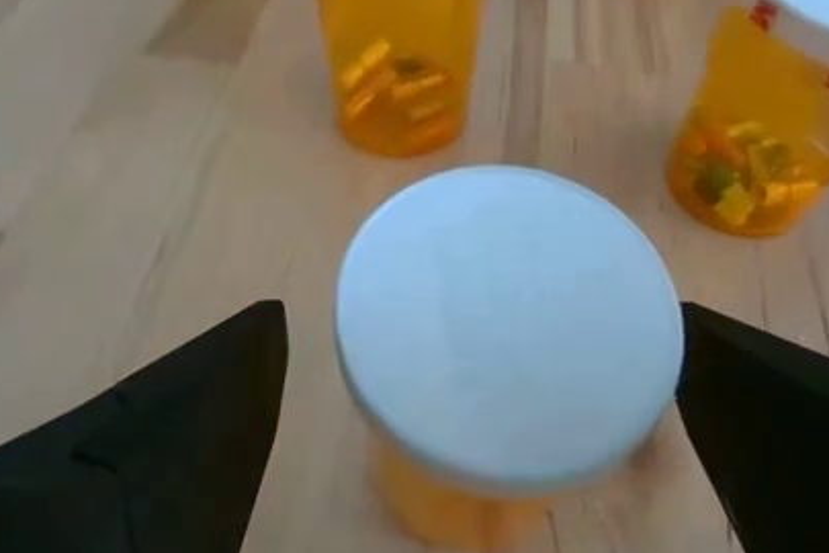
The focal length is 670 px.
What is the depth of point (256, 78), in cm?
20.3
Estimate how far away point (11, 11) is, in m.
0.22
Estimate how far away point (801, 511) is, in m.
0.07
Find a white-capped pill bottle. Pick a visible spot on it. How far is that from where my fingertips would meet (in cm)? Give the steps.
Where the fingertips would meet: at (488, 327), depth ≈ 10.9 cm
White-capped pill bottle: at (504, 351), depth ≈ 8.1 cm
Ahead = object depth - fingertip depth = 8.1 - 10.9 = -2.8 cm
Right of the fingertips ≈ -0.1 cm
Down from the fingertips ≈ -0.2 cm
Total distance = √(ahead² + right² + down²) = √((-2.8)² + (-0.1)² + (-0.2)²) = 2.8 cm
